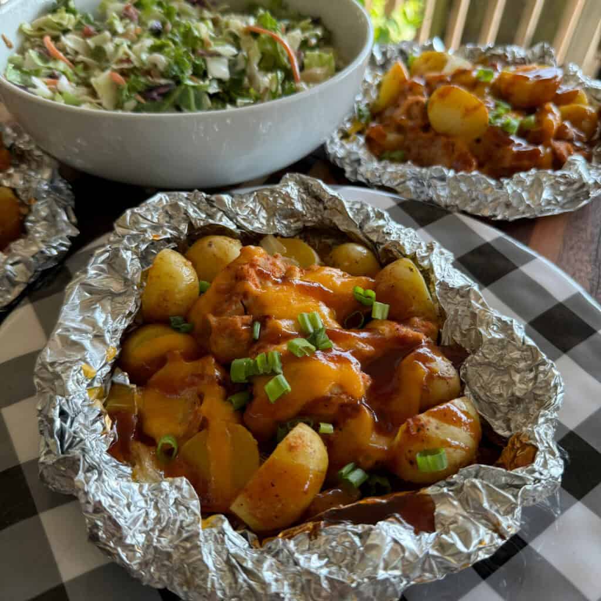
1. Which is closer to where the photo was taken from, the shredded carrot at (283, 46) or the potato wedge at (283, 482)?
the potato wedge
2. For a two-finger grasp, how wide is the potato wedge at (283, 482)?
2.3 centimeters
